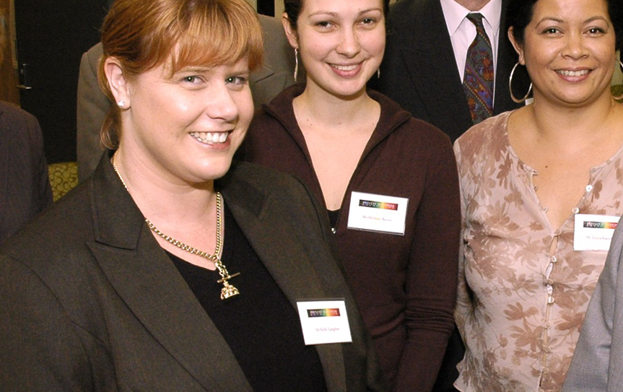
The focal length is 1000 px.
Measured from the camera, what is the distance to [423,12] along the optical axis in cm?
296

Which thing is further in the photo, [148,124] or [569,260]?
[569,260]

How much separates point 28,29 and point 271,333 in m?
4.88

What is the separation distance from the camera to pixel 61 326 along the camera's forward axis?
1474 millimetres

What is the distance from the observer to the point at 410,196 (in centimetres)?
220

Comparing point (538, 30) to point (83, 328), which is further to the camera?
point (538, 30)

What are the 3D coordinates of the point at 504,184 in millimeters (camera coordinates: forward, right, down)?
(2202, 429, -27)

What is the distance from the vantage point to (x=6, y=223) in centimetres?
252

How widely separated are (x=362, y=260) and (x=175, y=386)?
759 millimetres

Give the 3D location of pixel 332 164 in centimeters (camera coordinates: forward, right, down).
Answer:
(227, 5, -7)

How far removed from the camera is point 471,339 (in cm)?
225

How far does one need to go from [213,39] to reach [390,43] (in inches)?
55.7

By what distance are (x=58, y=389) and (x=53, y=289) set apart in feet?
0.46

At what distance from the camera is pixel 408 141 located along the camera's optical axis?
2256 millimetres

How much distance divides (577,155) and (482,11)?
969mm

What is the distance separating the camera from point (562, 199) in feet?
7.00

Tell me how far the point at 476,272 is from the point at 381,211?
257 mm

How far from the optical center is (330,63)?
220 centimetres

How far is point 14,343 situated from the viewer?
1.47 metres

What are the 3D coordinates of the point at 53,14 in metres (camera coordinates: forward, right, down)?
(5.94, -1.41, -1.01)

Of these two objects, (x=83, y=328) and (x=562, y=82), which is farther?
(x=562, y=82)
